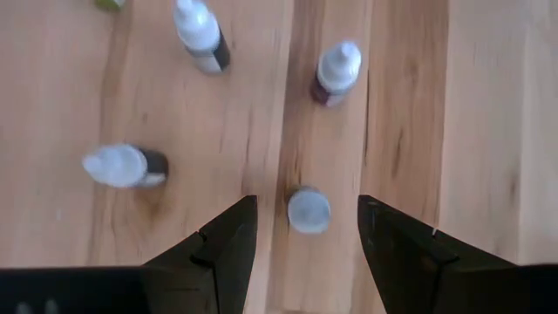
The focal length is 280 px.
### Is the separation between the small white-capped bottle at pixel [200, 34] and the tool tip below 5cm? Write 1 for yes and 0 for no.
0

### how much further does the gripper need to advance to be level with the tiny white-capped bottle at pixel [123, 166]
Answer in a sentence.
Along the tool axis, the tiny white-capped bottle at pixel [123, 166] sits beyond the tool tip by 5mm.

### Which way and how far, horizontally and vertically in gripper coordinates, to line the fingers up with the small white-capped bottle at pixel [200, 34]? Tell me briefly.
Move the gripper 44mm left and 63mm up.

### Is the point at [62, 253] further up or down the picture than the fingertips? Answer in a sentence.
In the picture, the point at [62, 253] appears further down.

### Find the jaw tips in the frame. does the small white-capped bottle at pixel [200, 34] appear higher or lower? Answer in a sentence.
In the frame, the small white-capped bottle at pixel [200, 34] appears higher than the jaw tips.

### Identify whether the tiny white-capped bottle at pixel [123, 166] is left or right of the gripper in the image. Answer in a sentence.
Relative to my fingers, the tiny white-capped bottle at pixel [123, 166] is on my left.

